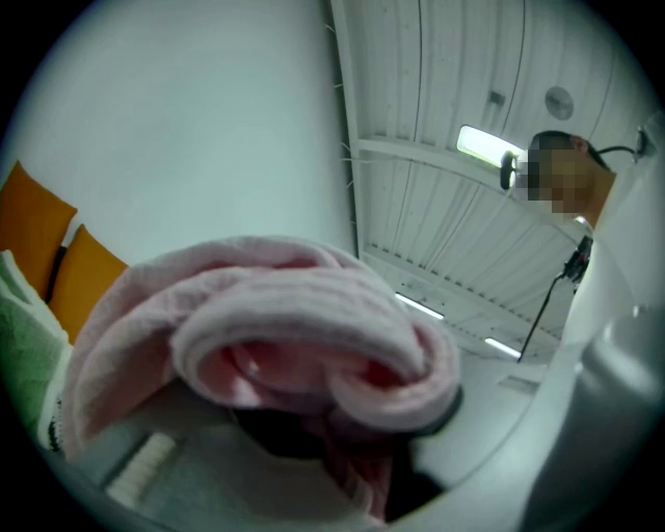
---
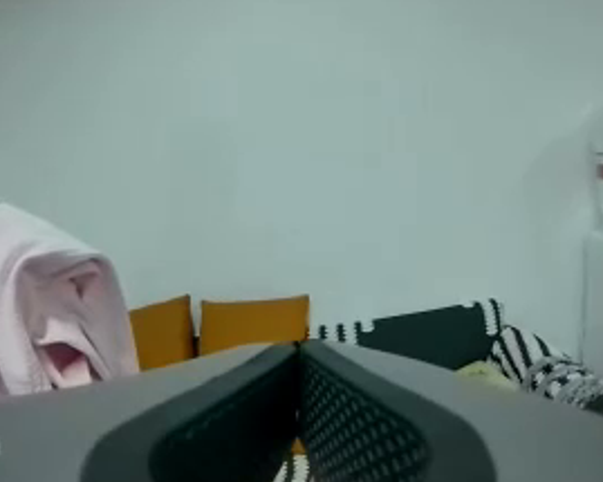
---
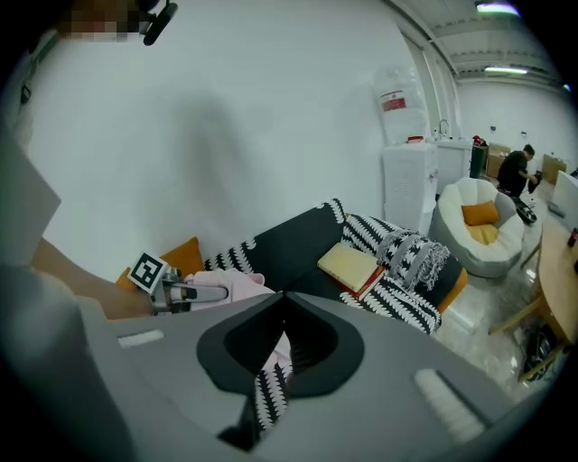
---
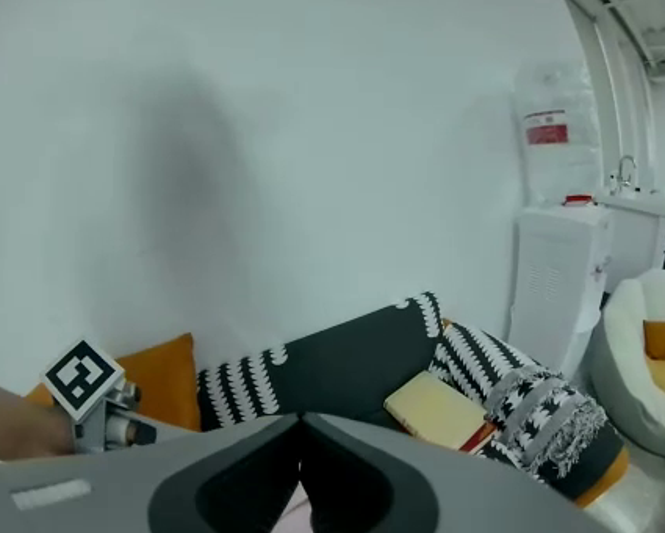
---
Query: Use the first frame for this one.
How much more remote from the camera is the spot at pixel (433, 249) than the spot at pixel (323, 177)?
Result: 2.2 feet
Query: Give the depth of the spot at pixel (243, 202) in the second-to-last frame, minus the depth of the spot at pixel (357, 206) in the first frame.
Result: -5.1 feet
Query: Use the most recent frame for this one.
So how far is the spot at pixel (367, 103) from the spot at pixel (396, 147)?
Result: 0.5 feet
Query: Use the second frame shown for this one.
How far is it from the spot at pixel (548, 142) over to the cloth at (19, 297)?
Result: 5.3 feet
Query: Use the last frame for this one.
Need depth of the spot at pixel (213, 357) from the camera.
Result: 2.0 feet
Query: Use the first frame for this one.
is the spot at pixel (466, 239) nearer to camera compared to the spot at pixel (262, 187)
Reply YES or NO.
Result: NO
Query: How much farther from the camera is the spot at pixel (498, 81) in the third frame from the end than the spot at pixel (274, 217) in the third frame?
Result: 1.5 feet
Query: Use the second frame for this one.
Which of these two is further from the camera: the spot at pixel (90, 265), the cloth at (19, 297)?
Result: the spot at pixel (90, 265)
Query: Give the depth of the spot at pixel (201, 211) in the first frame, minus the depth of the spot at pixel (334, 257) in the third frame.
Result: 0.4 feet
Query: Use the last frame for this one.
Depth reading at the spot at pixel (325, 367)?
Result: 2.1 feet
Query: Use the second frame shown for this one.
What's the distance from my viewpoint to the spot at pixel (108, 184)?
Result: 4.3 feet
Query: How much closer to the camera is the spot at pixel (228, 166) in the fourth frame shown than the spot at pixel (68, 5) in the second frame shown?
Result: 2.1 feet
